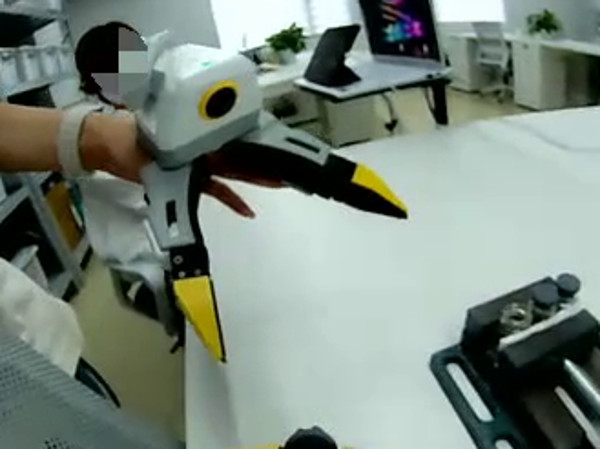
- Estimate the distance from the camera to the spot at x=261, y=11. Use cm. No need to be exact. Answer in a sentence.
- It's roughly 390 centimetres from the lens.
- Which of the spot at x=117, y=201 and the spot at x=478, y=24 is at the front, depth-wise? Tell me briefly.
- The spot at x=117, y=201.
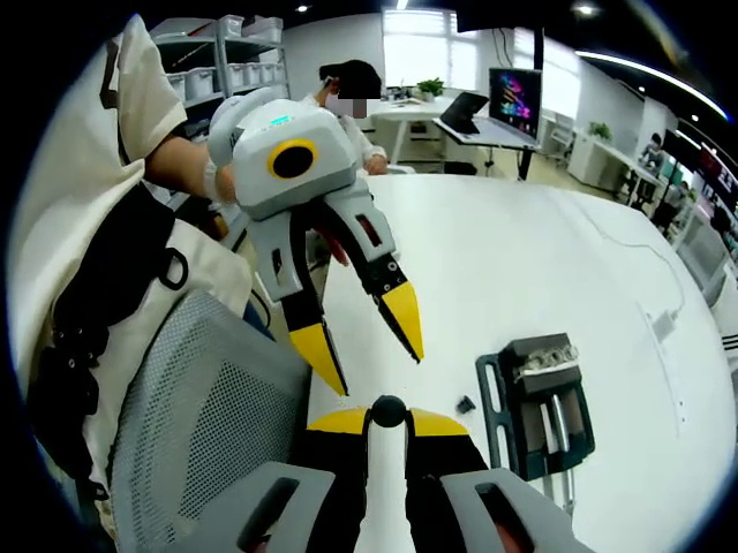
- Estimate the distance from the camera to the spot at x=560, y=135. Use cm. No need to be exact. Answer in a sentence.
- It's roughly 257 centimetres from the lens.
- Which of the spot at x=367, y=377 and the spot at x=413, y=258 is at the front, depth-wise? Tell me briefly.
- The spot at x=367, y=377.
